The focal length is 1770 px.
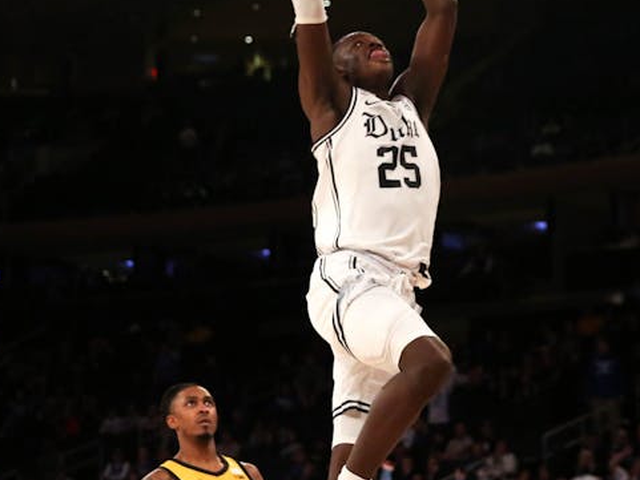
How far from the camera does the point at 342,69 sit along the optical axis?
6256mm

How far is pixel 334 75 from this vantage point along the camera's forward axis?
5.95m

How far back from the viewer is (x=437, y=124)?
86.1ft

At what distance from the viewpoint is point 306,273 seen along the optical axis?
26.0m

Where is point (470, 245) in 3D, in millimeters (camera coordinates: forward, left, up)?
(26860, -2284, -81)

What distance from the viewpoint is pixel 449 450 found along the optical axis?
19.6 meters

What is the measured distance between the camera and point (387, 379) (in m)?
6.12

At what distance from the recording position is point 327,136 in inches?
235

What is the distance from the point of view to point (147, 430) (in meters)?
23.7

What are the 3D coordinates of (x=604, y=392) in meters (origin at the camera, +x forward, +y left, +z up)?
(20.41, -3.28, -1.76)

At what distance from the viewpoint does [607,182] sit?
23994 millimetres

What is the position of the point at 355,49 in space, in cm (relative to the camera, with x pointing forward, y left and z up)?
(625, -13, 67)
